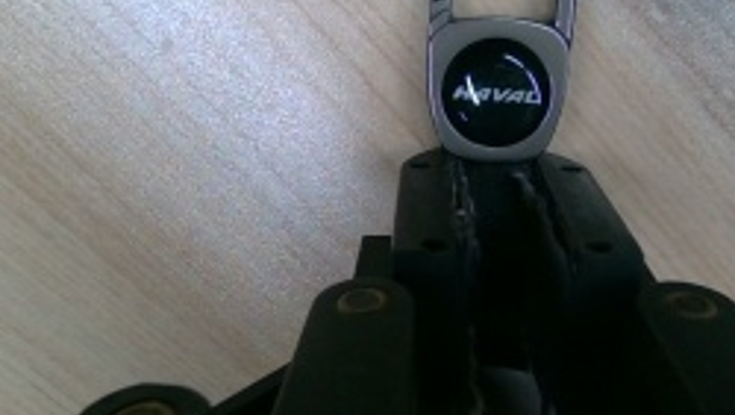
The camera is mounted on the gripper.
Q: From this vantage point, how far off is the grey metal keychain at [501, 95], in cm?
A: ~8.0cm
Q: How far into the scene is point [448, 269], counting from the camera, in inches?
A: ~2.8in
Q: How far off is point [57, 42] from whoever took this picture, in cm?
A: ~10.5cm
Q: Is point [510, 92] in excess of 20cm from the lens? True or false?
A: False
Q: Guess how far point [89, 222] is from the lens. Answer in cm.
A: ~11.5cm
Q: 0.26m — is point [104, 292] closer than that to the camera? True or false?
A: True
